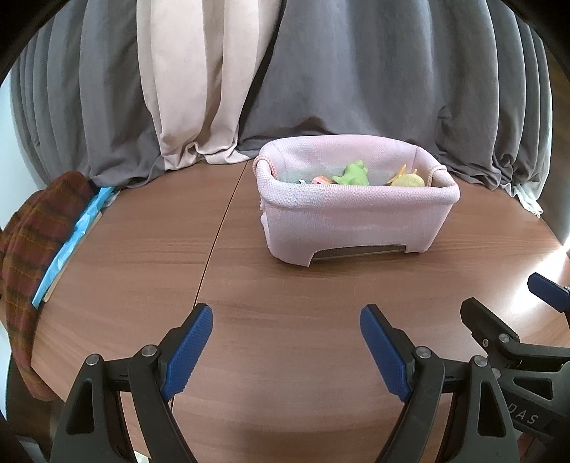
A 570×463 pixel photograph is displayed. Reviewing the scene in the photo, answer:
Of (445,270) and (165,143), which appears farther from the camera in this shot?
(165,143)

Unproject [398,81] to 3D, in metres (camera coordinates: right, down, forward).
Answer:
(0.263, -0.387, 0.349)

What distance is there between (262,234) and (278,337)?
0.153m

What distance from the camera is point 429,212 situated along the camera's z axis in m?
0.199

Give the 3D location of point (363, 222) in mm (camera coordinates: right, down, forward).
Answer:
(77, -25, 207)

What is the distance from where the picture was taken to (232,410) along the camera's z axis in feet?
0.501

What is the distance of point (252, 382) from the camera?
173 mm

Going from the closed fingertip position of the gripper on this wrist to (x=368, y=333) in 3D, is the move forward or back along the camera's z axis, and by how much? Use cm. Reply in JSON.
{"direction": "back", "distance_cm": 3.2}

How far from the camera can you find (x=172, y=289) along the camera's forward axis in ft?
0.819

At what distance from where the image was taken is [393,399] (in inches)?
5.80

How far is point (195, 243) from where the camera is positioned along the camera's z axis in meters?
0.307

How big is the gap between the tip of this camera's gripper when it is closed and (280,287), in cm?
11.6

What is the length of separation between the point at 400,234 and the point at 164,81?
0.475m

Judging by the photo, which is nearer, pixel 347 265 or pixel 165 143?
pixel 347 265

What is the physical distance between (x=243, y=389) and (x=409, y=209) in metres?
0.235

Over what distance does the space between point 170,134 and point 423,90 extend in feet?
1.868

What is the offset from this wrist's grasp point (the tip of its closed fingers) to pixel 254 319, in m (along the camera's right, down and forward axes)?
(-0.031, 0.040, 0.089)

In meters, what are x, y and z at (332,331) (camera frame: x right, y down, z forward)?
(0.047, 0.083, 0.205)

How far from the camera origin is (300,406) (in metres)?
0.154

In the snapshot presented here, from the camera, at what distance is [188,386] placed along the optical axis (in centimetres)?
16.6

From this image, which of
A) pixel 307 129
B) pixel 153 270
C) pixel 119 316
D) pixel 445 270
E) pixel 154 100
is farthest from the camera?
pixel 307 129

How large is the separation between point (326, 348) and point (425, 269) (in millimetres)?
170

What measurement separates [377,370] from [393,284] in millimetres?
107

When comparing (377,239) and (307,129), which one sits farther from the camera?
(307,129)

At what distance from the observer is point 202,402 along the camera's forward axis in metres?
0.156

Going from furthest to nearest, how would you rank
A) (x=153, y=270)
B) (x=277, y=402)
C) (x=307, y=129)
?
1. (x=307, y=129)
2. (x=153, y=270)
3. (x=277, y=402)

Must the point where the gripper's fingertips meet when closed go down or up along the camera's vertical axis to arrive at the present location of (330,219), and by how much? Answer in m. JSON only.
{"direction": "up", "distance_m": 0.061}
